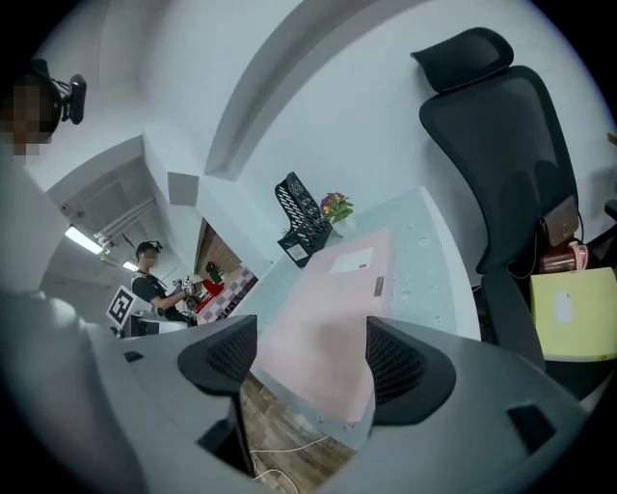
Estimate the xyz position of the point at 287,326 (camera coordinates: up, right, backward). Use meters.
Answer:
(-0.149, -0.035, -0.244)

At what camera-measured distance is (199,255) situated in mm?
2575

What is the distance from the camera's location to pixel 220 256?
1959 mm

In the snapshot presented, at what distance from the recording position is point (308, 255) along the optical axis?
475 mm

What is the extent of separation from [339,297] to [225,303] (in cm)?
131.2

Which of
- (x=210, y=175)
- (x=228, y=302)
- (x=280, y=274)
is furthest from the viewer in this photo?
(x=228, y=302)

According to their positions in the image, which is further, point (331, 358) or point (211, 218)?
point (211, 218)

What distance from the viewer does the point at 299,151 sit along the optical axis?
59.5 centimetres

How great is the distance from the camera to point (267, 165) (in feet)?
2.340

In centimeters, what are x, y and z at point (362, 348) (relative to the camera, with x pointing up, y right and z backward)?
(-11.5, 6.1, -13.5)

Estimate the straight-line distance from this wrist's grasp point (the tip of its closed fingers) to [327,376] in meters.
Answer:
0.101

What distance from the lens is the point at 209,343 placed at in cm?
4.7

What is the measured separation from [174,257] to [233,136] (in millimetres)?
5517

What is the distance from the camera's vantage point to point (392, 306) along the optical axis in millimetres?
192

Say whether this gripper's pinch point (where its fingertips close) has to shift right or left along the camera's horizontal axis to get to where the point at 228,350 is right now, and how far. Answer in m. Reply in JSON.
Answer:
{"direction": "left", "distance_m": 0.031}

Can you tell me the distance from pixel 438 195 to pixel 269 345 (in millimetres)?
708

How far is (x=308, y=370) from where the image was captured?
14.7cm

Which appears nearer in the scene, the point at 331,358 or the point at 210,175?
the point at 331,358

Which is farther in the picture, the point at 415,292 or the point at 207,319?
the point at 207,319

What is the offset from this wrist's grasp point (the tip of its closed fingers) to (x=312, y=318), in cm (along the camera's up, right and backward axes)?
(-6.8, 1.6, -11.6)

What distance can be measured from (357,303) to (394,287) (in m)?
0.079

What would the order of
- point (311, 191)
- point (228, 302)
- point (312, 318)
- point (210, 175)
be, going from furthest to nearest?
point (228, 302), point (210, 175), point (311, 191), point (312, 318)

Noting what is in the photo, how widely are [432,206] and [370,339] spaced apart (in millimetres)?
388

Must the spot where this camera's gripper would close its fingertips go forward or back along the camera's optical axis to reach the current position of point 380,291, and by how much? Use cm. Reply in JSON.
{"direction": "forward", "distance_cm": 7.7}

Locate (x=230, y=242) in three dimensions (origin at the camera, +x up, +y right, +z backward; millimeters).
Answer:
(17, -589, -1052)

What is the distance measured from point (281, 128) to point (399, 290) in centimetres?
74.9

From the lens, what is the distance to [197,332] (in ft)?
0.179
